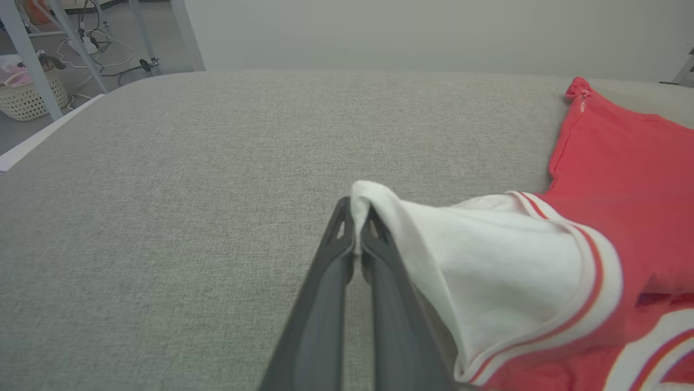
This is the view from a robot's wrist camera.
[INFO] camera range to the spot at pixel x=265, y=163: 22.4 centimetres.
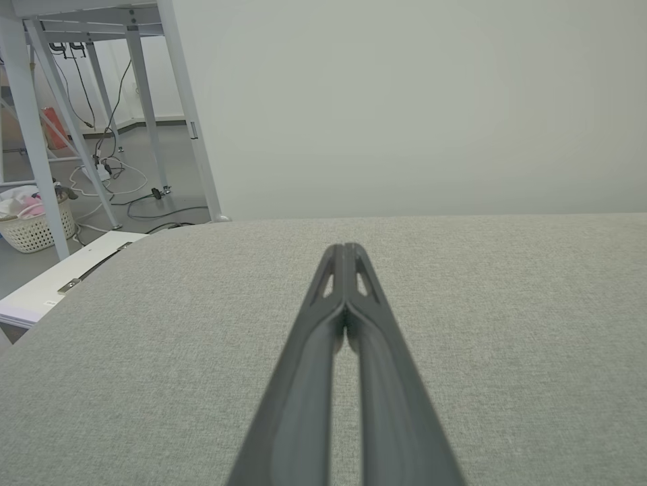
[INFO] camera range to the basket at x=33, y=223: 114.5 centimetres.
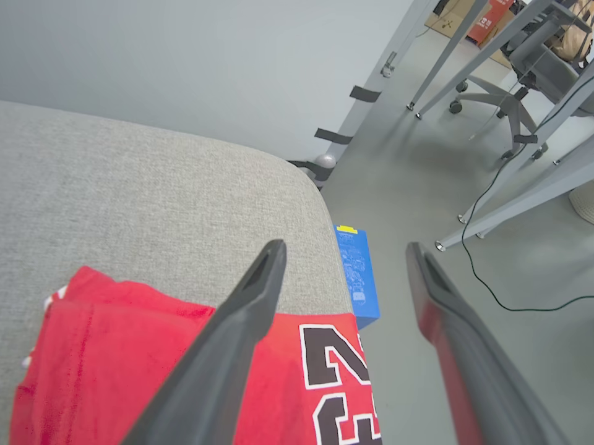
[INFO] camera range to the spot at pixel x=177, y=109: 46.2 centimetres.
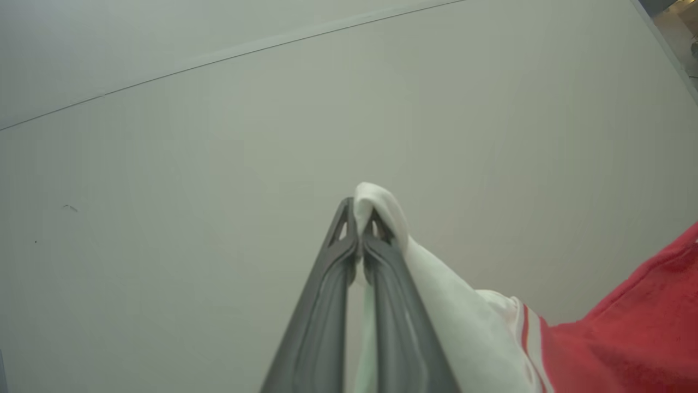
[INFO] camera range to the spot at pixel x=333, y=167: 37.3 centimetres.
